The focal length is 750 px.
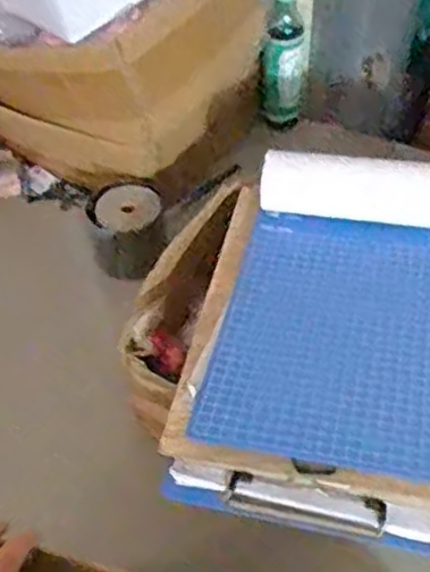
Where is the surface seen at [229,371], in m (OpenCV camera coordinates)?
(0.012, 0.068, 0.591)

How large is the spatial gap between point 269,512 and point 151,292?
0.856 ft

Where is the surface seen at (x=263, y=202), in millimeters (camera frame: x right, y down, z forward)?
(47, -79, 744)

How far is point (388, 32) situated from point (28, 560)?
0.782 metres

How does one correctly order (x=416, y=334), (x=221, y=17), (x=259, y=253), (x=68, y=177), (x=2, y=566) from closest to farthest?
(x=2, y=566), (x=416, y=334), (x=259, y=253), (x=221, y=17), (x=68, y=177)

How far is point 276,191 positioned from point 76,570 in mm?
400

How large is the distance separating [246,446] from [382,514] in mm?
109

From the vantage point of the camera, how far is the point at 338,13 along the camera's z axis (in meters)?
0.985

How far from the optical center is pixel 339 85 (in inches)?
41.29

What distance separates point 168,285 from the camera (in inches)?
29.48

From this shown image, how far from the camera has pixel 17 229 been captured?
1.068 m

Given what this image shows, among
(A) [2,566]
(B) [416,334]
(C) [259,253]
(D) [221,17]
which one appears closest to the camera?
(A) [2,566]

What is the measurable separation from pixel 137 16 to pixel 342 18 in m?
0.282

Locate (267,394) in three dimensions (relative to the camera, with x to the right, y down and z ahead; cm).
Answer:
(4.0, 8.4, 57.7)

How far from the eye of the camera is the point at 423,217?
0.729 m

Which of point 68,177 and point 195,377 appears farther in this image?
point 68,177

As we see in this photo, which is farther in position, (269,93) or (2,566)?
(269,93)

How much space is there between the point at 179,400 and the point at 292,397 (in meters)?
0.087

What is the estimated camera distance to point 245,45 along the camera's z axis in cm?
98.5

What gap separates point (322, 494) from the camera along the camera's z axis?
55.3 centimetres

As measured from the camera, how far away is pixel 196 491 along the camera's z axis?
0.559 metres

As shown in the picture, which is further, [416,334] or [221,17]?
[221,17]

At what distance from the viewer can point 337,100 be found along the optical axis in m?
1.067
